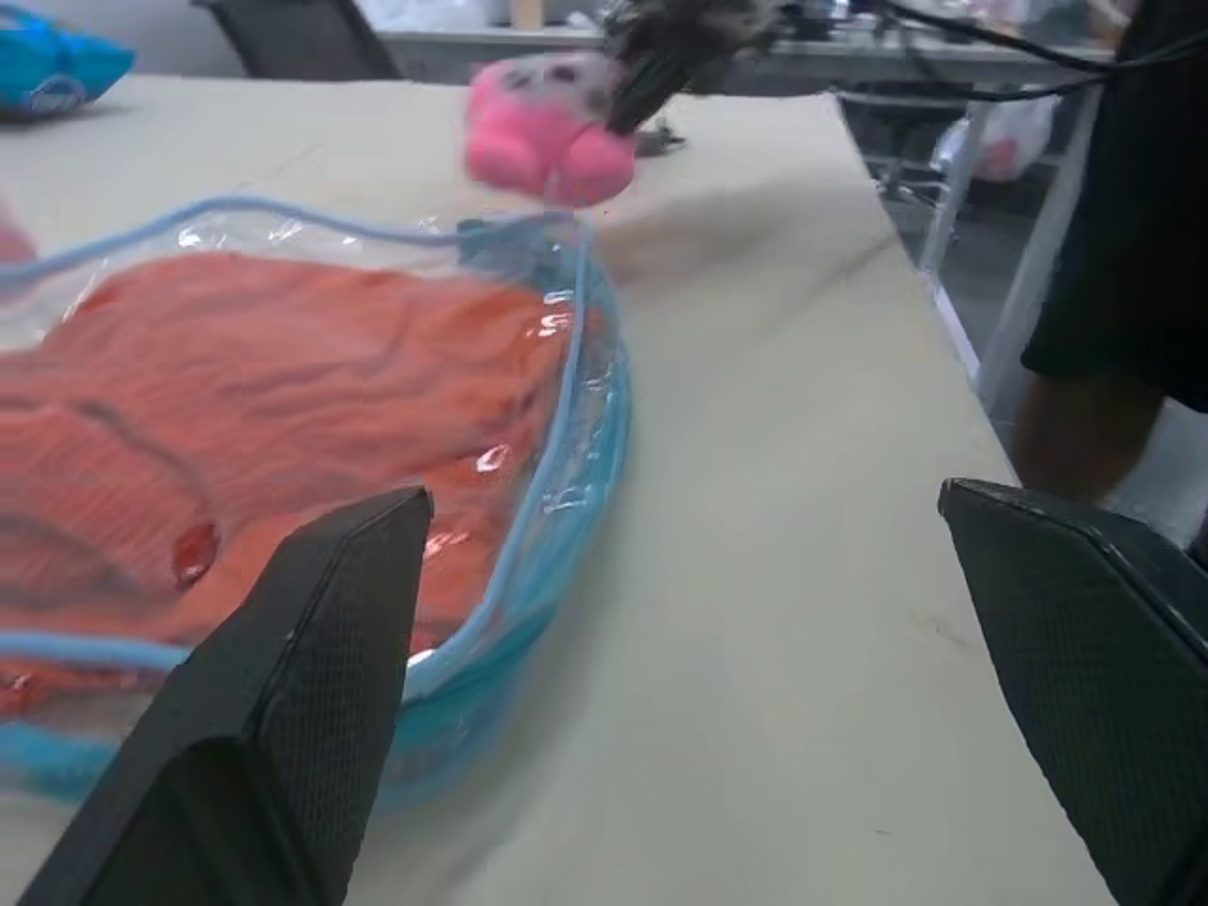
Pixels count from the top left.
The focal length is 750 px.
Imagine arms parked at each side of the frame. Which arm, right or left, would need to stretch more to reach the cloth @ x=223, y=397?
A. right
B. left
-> A.
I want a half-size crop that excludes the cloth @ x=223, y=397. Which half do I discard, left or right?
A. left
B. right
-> A.
